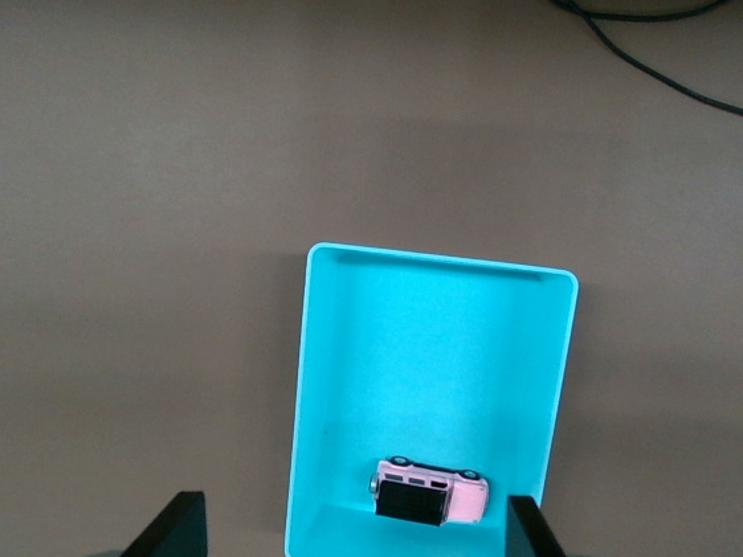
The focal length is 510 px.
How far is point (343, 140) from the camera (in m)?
0.538
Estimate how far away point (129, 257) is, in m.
0.573
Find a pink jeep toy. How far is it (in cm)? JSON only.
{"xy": [419, 492], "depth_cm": 53.5}
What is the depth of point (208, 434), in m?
0.598
